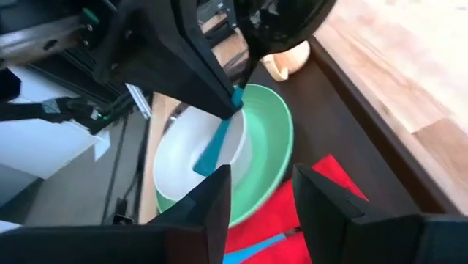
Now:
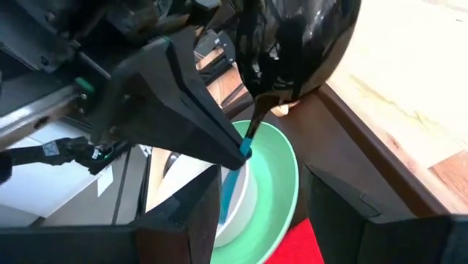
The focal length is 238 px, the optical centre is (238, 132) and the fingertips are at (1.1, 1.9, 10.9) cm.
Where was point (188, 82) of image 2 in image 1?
[188, 31]
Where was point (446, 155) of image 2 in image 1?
[429, 121]
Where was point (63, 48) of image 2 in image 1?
out of view
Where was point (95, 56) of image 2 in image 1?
out of view
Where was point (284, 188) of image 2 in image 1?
[277, 146]
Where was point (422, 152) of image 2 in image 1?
[409, 118]
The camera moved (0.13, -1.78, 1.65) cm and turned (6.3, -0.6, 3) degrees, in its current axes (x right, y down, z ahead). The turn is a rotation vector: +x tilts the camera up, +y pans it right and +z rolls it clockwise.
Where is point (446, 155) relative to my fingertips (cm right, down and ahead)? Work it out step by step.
In image 1: (429, 121)
Lens distortion: small
With the camera's turn undone = (429, 121) rotated by (-6.3, 0.6, -3) degrees = (433, 137)
Parallax in y = 137 - 155 = -18 px
Pixels from centre = 137 - 132 = 5 px
Depth = (focal length * move down - pixels from centre * move ahead) / parallax = (238 * (-1.78) - 5 * 1.65) / (-18) = (-423.64 - 8.25) / (-18) = -431.89 / (-18) = 24.0 cm
Right of the camera ~ 21.3 cm
Down from the camera ~ 2.3 cm
Offset = (right, down, depth) - fingertips = (21.3, 2.3, 24.0) - (1.1, 1.9, 10.9) = (20.2, 0.4, 13.1) cm
Between the fingers? no
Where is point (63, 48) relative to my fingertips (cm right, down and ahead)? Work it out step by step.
In image 1: out of view, so can't triangulate
Estimated depth ~ 9.4 cm
Right of the camera = (x - centre x) * depth / focal length = (63 - 238) * 9.4 / 238 = -6.9 cm
Down from the camera = (y - centre y) * depth / focal length = (48 - 132) * 9.4 / 238 = -3.3 cm
Offset = (right, down, depth) - fingertips = (-6.9, -3.3, 9.4) - (1.1, 1.9, 10.9) = (-8.0, -5.2, -1.5) cm
Between the fingers? no
